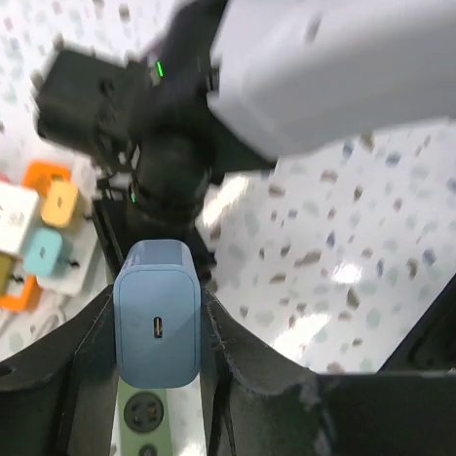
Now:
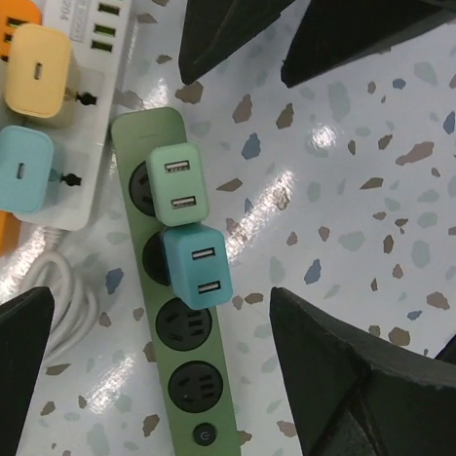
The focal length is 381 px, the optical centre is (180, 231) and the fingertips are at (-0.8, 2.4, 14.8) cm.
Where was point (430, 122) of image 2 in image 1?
[316, 239]
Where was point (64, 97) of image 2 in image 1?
[72, 216]
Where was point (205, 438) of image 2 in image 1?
out of view
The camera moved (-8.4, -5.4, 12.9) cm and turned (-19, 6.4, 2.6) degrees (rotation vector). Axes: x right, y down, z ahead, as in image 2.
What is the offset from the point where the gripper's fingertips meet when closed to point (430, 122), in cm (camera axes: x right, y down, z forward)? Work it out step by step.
Match in image 1: (316, 239)
Lens distortion: small
Corrected for the turn = (316, 239) rotated by (19, -6.4, -2.6) degrees = (272, 105)
Parallax in x = 272 − 430 = -158 px
Pixels from centre = 272 − 180 = 92 px
Depth = (focal length × move right − pixels from centre × move ahead) ÷ parallax = (381 × (-8.4) − 92 × 12.9) ÷ (-158) = (-3200.4 − 1186.8) ÷ (-158) = -4387.2 ÷ (-158) = 27.8 cm
Right of the camera ≈ 18.5 cm
Down from the camera ≈ -8.1 cm
Offset = (right, down, depth) − fingertips = (18.5, -8.1, 27.8) − (-0.8, 2.4, 14.8) = (19.3, -10.5, 13.0) cm
Between the fingers? no
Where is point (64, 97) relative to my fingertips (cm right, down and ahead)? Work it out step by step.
Match in image 1: (72, 216)
Lens distortion: small
Corrected for the turn = (72, 216) rotated by (19, -6.4, -2.6) degrees = (11, 86)
Parallax in x = 11 − 64 = -53 px
Pixels from centre = 11 − 180 = -169 px
Depth = (focal length × move right − pixels from centre × move ahead) ÷ parallax = (381 × (-8.4) − (-169) × 12.9) ÷ (-53) = (-3200.4 − (-2180.1)) ÷ (-53) = -1020.3 ÷ (-53) = 19.3 cm
Right of the camera = (x − centre x) × depth ÷ focal length = (64 − 180) × 19.3 ÷ 381 = -5.9 cm
Down from the camera = (y − centre y) × depth ÷ focal length = (97 − 231) × 19.3 ÷ 381 = -6.8 cm
Offset = (right, down, depth) − fingertips = (-5.9, -6.8, 19.3) − (-0.8, 2.4, 14.8) = (-5.1, -9.2, 4.5) cm
Between the fingers? no
